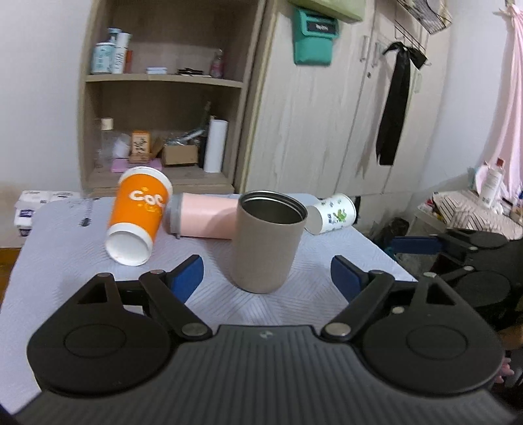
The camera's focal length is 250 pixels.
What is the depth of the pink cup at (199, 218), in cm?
36.9
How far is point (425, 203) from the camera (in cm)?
103.2
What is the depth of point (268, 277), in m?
0.271
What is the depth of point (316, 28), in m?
0.570
